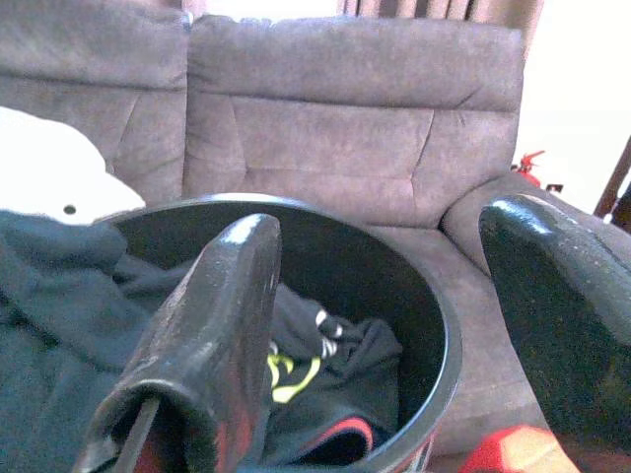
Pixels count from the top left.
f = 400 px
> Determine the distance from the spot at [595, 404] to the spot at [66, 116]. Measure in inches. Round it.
It comes to 43 in.
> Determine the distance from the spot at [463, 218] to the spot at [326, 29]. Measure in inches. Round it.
It comes to 23 in.
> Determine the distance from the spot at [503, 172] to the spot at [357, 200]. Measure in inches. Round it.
It comes to 17 in.
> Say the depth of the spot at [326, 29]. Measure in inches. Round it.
Approximately 40 in.
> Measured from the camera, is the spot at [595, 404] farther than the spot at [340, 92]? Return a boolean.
false
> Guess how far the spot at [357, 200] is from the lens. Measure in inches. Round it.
It's roughly 40 in from the lens.
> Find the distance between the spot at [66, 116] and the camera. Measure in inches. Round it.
Approximately 36 in.
